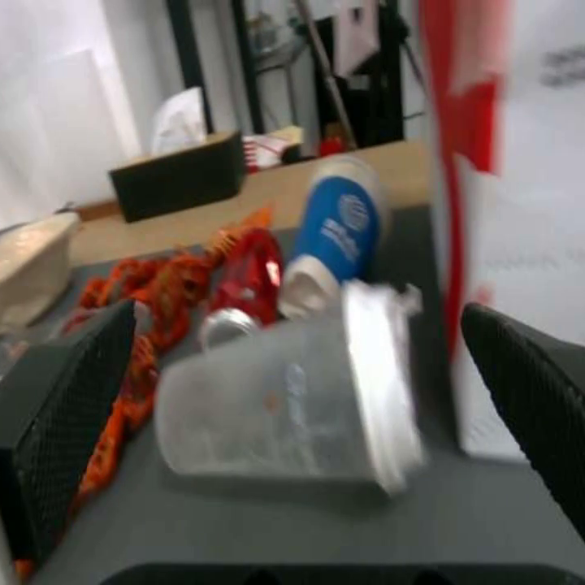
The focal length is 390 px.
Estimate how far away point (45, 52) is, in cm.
77.0
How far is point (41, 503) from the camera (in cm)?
7.3
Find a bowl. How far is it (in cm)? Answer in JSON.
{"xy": [1, 287], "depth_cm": 46.5}
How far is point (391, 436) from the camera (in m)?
0.20
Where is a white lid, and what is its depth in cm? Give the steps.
Position in the image: (309, 285)
Endpoints: (278, 304), (329, 270)
Size in pixels = √((329 - 278)² + (304 - 270)²) = 61 px
Real size ≈ 5.7 cm
Distance from the camera = focal length × real size / size in pixels = 390 × 5.7 / 61 = 36.4 cm
